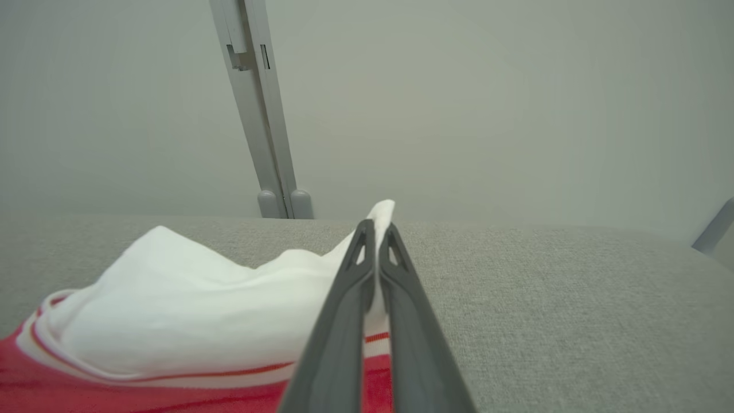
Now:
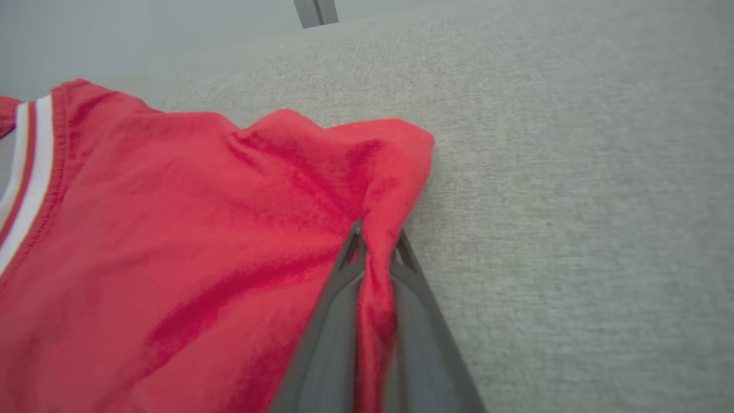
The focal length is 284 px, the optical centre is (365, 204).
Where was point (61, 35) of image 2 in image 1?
out of view
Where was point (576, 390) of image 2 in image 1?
out of view
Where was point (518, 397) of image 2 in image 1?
out of view
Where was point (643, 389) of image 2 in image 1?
out of view
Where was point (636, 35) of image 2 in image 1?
[592, 382]
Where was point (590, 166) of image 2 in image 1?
out of view
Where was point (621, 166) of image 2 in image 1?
out of view
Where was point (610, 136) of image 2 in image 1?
out of view
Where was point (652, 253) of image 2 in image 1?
out of view
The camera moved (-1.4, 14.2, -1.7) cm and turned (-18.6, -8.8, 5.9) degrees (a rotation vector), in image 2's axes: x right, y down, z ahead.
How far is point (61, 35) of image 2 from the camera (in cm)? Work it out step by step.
In image 1: out of view, so can't triangulate
Depth by eye ≈ 58.9 cm
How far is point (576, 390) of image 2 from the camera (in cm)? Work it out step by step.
In image 1: out of view, so can't triangulate
Depth by eye ≈ 7.6 cm
